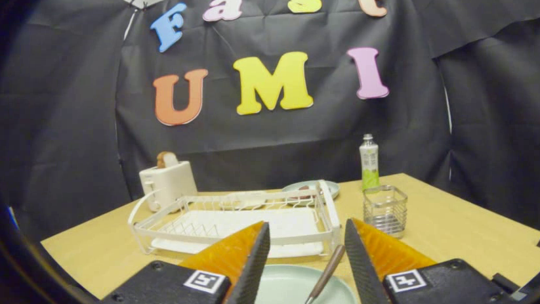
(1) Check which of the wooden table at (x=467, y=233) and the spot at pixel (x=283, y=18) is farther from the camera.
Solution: the spot at pixel (x=283, y=18)
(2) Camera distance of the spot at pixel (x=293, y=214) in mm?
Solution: about 513 mm
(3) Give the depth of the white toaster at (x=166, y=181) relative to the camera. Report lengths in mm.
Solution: about 612 mm
